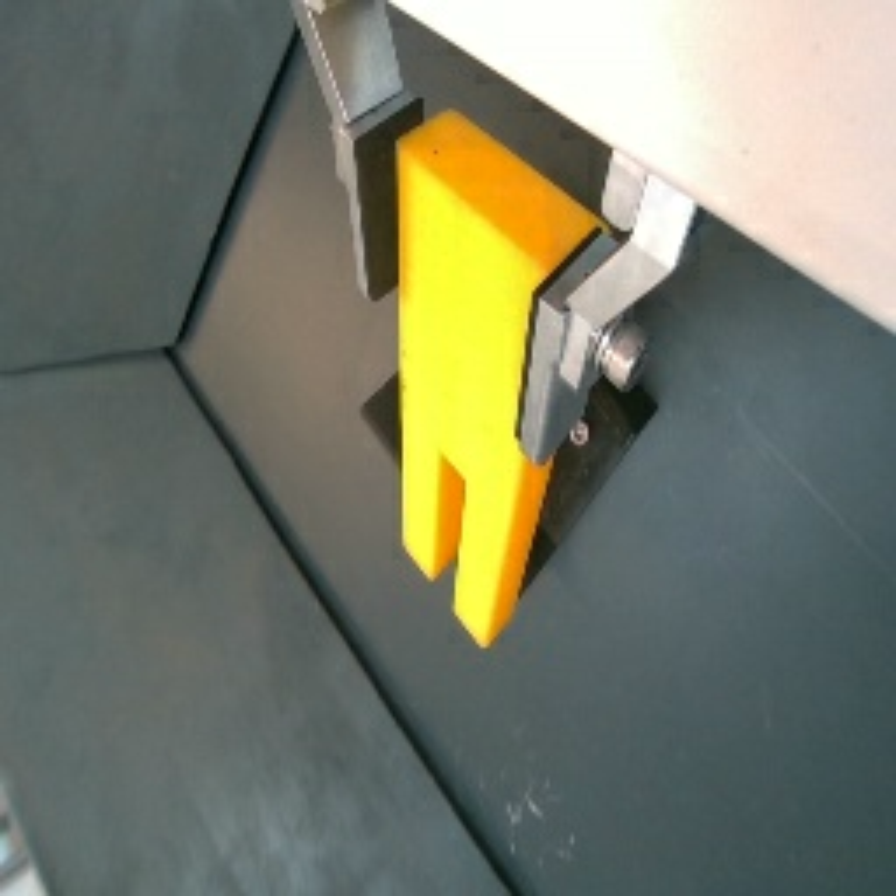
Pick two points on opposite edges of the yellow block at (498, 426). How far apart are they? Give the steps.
True span ≈ 15.4 cm
Edge pixels: (498, 145), (498, 631)
Span in the image = 631 - 145 = 486 px
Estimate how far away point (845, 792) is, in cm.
25.6
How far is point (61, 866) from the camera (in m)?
0.329
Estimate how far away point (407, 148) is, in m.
0.133
